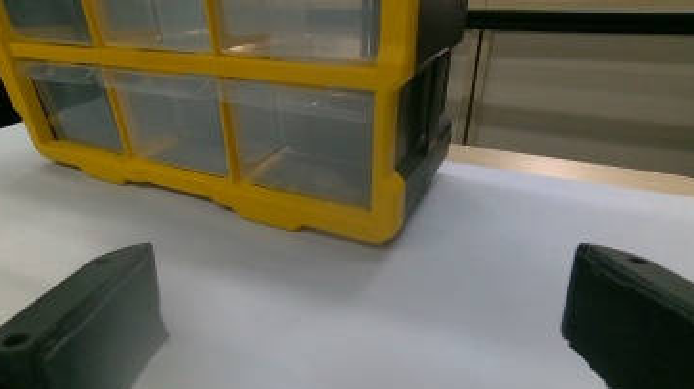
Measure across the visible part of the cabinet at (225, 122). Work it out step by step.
True size ≈ 41.1 cm
Edge pixels: (25, 122), (449, 122)
Size in the image = 449 - 25 = 424 px
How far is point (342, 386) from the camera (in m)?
0.19
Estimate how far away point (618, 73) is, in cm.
126.0
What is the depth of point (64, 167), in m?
0.43
